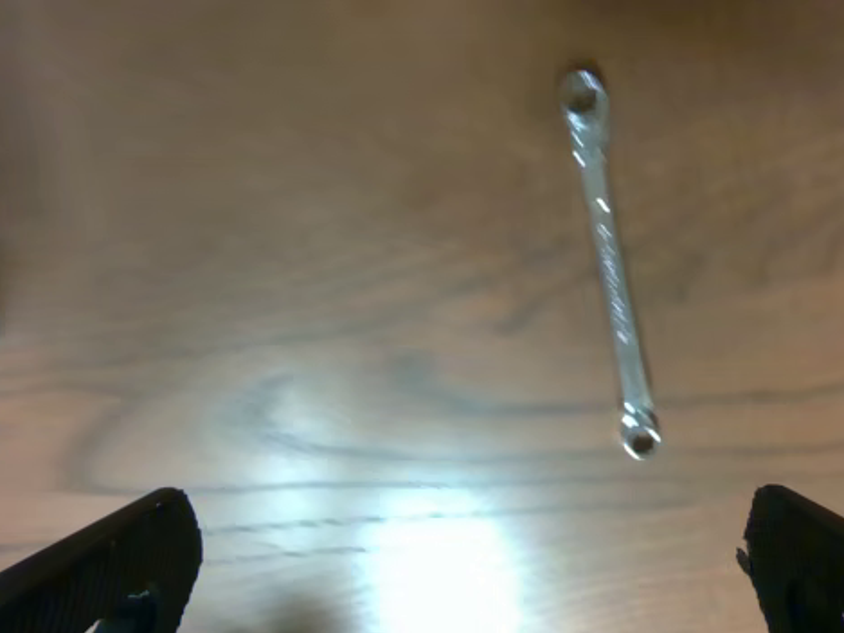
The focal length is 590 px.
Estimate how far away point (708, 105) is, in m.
0.239
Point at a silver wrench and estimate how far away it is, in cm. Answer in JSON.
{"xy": [583, 92], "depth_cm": 24.0}
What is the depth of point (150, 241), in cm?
26.0
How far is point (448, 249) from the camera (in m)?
0.255
